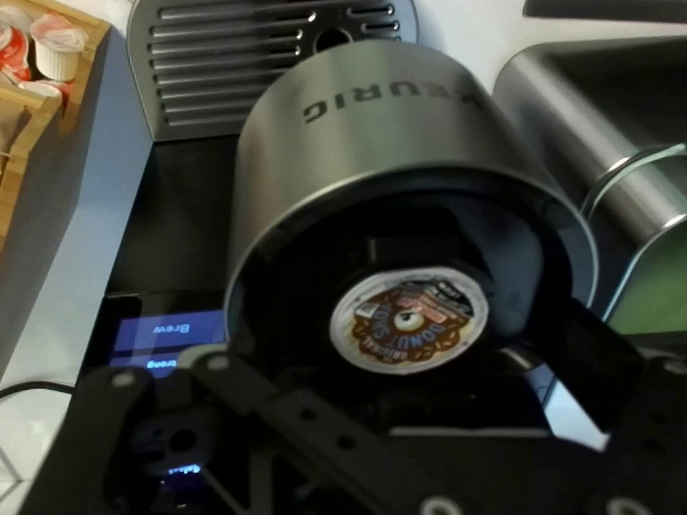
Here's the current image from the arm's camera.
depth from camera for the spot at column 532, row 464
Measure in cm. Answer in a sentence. The spot at column 532, row 464 has a depth from the camera of 9.1 cm.
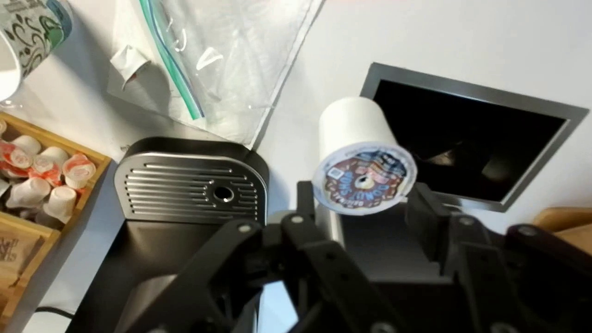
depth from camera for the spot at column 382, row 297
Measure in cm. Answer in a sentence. The spot at column 382, row 297 has a depth from the camera of 7.8 cm.
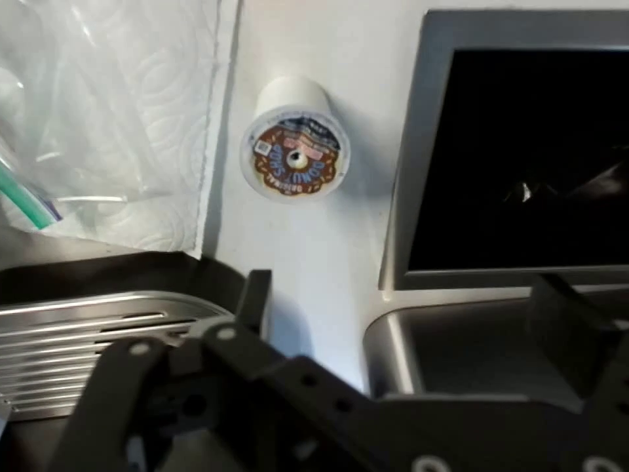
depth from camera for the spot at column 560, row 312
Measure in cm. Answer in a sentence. The spot at column 560, row 312 has a depth from the camera of 14.1 cm.
